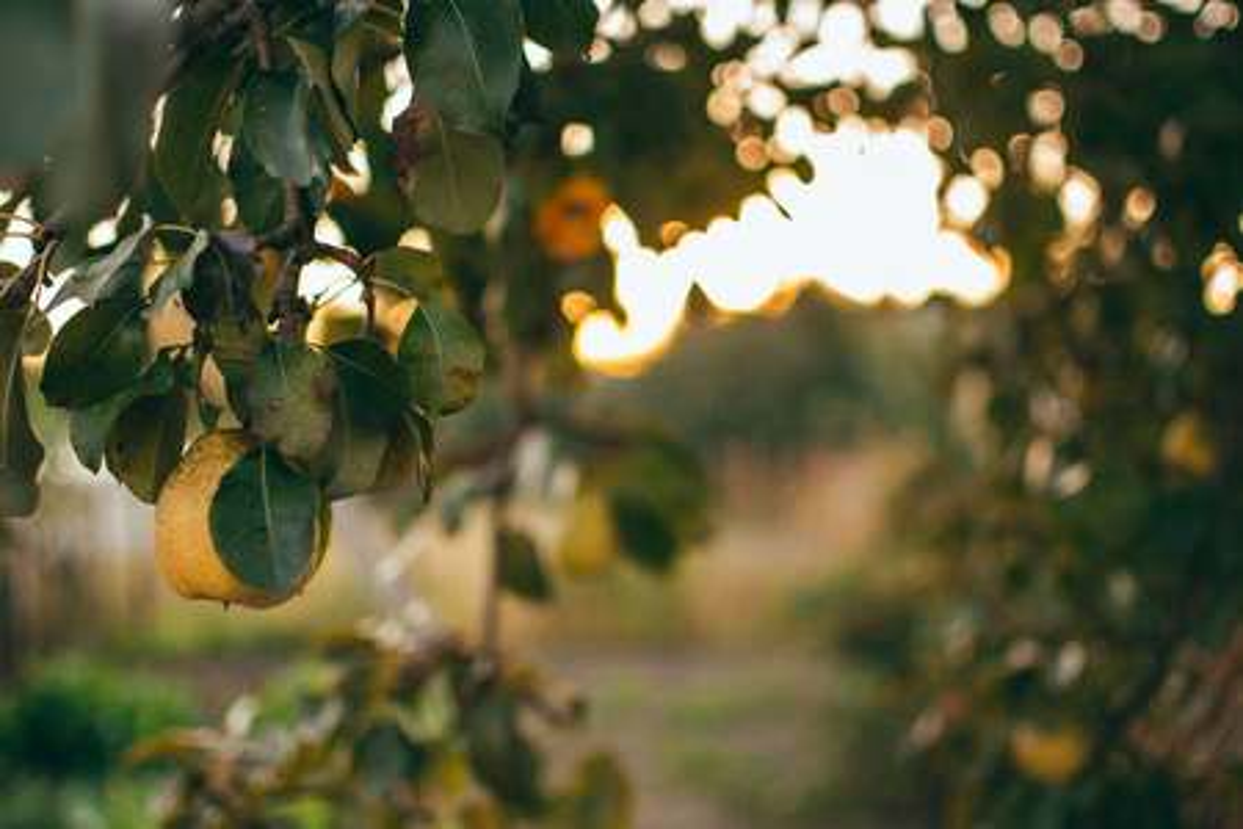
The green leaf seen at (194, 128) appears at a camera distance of seventy-four centimetres.
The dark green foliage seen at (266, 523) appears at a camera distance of sixty-five centimetres.
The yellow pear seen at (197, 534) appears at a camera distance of sixty-nine centimetres.
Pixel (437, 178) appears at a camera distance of seventy-two centimetres.
